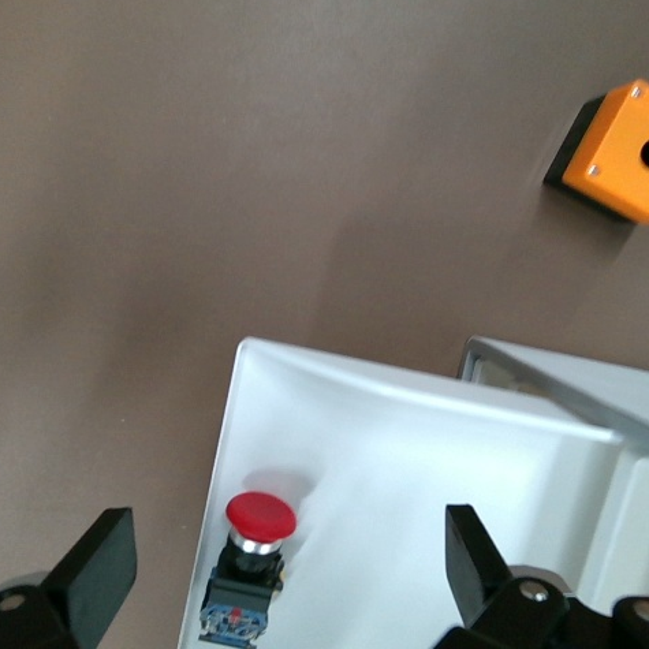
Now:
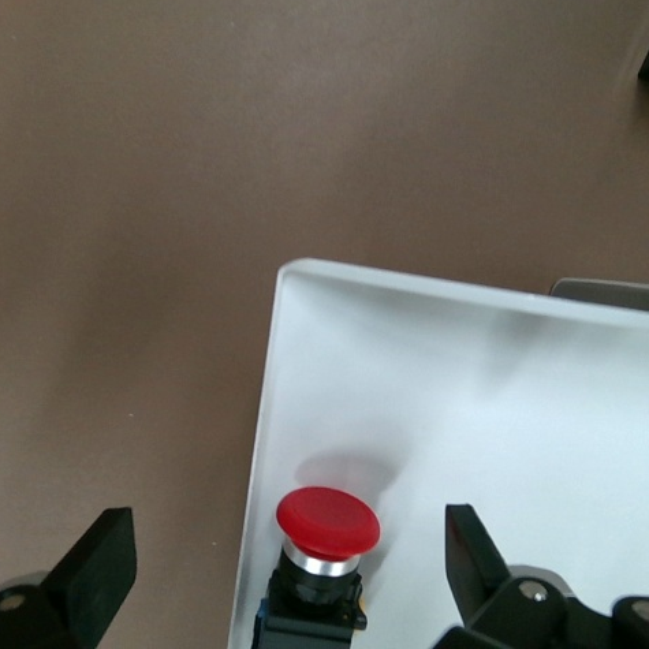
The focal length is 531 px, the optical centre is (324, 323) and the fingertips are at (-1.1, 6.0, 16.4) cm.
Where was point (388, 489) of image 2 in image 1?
[308, 497]
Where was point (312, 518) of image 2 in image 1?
[251, 513]
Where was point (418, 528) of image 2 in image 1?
[329, 525]
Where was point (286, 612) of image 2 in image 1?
[228, 576]
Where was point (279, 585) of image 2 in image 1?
[225, 558]
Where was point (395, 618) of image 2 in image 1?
[307, 586]
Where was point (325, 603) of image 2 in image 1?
[255, 571]
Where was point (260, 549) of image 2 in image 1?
[214, 534]
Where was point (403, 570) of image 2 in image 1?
[316, 553]
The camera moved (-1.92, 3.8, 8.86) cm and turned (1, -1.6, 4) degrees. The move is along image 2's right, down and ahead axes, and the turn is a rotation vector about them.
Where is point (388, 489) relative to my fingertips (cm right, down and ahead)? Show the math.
Match in image 1: (308, 497)
Lens distortion: small
With the camera's turn undone = (308, 497) rotated by (-1, 1.6, -4) degrees = (335, 507)
Parallax in x = 335 - 388 = -53 px
Pixels from centre = 335 - 324 = 11 px
Depth = (focal length · move right - pixels from centre · move ahead) / parallax = (531 · (-1.92) - 11 · 8.86) / (-53) = (-1019.52 - 97.46) / (-53) = -1116.98 / (-53) = 21.1 cm
Right of the camera = (x - centre x) · depth / focal length = (388 - 324) · 21.1 / 531 = 2.5 cm
Down from the camera = (y - centre y) · depth / focal length = (489 - 323) · 21.1 / 531 = 6.6 cm
From the fingertips = (right, down, depth) - fingertips = (2.5, 6.6, 21.1) - (-1.1, 6.0, 16.4) = (3.6, 0.6, 4.7) cm
If I closed now, would that point be between the fingertips? no
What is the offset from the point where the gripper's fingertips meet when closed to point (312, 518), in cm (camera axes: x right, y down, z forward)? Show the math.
Match in image 1: (251, 513)
Lens distortion: small
With the camera's turn undone = (251, 513) rotated by (-1, 1.6, -4) degrees = (279, 527)
Parallax in x = 279 - 312 = -33 px
Pixels from centre = 279 - 324 = -45 px
Depth = (focal length · move right - pixels from centre · move ahead) / parallax = (531 · (-1.92) - (-45) · 8.86) / (-33) = (-1019.52 - (-398.7)) / (-33) = -620.82 / (-33) = 18.8 cm
Right of the camera = (x - centre x) · depth / focal length = (312 - 324) · 18.8 / 531 = -0.4 cm
Down from the camera = (y - centre y) · depth / focal length = (518 - 323) · 18.8 / 531 = 6.9 cm
From the fingertips = (right, down, depth) - fingertips = (-0.4, 6.9, 18.8) - (-1.1, 6.0, 16.4) = (0.7, 0.9, 2.4) cm
If I closed now, would that point be between the fingertips? no
